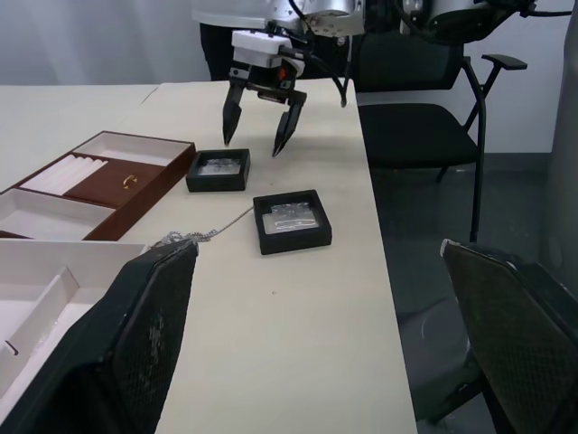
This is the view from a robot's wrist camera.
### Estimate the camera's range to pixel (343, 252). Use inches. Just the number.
13.1

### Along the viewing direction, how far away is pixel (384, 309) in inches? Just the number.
11.0

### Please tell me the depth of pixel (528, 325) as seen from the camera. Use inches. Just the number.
2.7

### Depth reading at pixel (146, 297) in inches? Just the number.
2.7

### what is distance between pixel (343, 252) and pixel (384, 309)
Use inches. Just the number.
2.8

